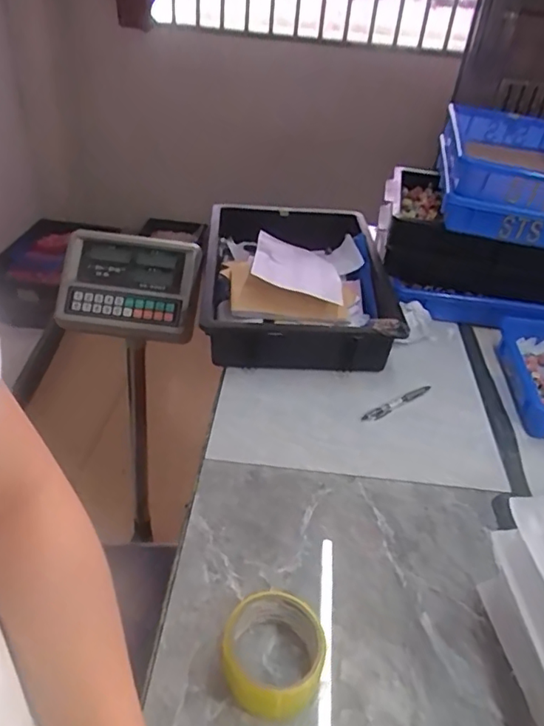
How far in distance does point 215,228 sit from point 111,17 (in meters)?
1.56

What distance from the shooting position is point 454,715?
0.50 m

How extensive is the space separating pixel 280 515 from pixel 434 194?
698mm

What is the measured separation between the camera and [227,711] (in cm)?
49.3

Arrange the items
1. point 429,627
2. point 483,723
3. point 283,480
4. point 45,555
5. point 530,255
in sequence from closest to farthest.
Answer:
1. point 45,555
2. point 483,723
3. point 429,627
4. point 283,480
5. point 530,255

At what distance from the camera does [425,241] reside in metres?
0.92

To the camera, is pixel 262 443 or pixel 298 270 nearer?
pixel 262 443

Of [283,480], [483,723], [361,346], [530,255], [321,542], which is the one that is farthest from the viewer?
[530,255]

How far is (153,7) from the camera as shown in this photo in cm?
209.0

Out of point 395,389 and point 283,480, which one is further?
point 395,389

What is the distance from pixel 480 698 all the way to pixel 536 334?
64.5 centimetres

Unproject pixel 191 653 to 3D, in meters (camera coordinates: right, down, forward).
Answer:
(-0.075, 0.273, 0.525)

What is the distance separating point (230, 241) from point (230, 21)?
1.36 meters

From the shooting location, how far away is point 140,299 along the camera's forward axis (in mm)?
962

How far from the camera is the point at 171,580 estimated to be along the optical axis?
1.920ft

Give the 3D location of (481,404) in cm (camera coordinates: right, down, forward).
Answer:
(31.2, 6.2, 83.4)

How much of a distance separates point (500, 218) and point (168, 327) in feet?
1.85

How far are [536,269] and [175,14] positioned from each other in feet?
5.94

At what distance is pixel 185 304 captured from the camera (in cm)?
97.0

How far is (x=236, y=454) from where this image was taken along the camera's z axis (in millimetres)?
727

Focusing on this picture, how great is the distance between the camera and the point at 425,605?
590 mm

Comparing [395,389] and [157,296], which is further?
[157,296]

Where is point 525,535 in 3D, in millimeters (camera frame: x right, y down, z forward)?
(221, 151, 490)
